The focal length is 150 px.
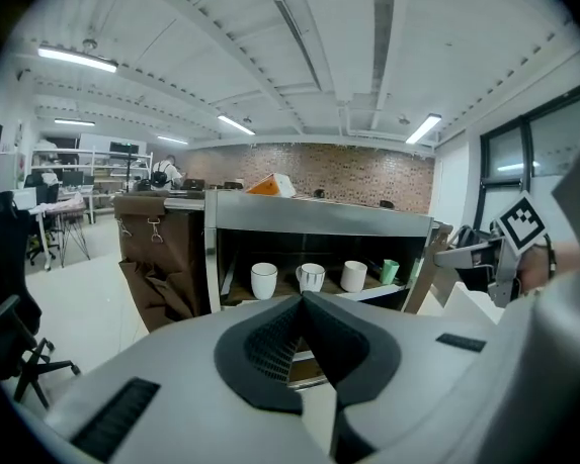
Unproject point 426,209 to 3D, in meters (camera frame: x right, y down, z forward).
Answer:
(3.434, -0.513, 2.992)

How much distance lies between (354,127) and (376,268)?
341.8 cm

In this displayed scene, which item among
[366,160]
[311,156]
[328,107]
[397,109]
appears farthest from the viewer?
[311,156]

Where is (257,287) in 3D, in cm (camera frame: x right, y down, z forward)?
(-9.3, 16.0, 42.5)

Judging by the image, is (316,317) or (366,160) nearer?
(316,317)

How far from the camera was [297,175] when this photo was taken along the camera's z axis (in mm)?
3794

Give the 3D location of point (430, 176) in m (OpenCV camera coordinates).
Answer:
(3.509, -1.349, 2.785)

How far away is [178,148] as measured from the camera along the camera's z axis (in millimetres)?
4322

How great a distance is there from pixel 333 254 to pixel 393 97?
274.6 centimetres

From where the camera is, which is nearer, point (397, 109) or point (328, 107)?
point (397, 109)

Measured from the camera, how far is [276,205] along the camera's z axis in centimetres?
32.0

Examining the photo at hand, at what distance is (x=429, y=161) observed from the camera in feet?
8.898

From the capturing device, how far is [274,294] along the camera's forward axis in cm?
47.3

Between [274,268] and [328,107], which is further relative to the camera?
[328,107]

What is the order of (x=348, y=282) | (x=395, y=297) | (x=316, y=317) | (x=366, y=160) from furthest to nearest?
(x=366, y=160), (x=395, y=297), (x=348, y=282), (x=316, y=317)

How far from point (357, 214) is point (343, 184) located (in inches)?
139.76

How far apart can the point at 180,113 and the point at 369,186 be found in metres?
5.016

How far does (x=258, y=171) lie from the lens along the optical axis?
4019 millimetres

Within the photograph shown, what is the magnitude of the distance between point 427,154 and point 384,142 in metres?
1.197

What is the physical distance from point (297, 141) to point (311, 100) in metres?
1.352

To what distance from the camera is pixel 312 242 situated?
0.860 meters

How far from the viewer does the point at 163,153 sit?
3812mm

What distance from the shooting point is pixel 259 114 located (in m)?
2.942
